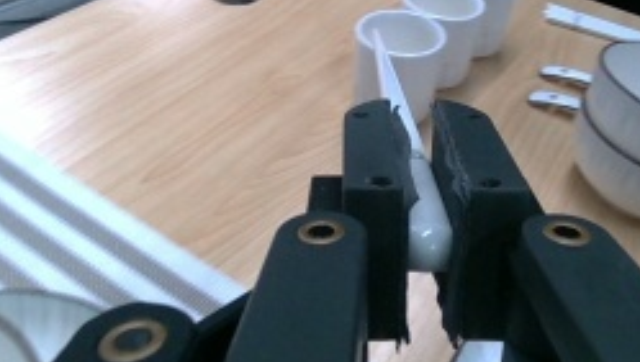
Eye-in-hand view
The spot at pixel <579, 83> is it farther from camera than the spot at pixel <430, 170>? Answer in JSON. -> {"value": true}
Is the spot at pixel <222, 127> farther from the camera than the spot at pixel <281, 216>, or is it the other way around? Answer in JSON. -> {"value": "spot at pixel <222, 127>"}
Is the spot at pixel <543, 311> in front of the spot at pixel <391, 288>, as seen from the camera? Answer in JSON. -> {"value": true}
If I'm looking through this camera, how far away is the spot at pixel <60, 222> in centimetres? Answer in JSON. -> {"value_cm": 33.9}
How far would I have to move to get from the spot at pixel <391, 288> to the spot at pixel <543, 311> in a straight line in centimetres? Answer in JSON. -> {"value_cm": 2.6}
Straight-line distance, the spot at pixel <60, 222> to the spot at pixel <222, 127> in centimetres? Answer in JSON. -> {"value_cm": 12.1}
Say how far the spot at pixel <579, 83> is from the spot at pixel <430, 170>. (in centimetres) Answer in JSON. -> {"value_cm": 40.0}
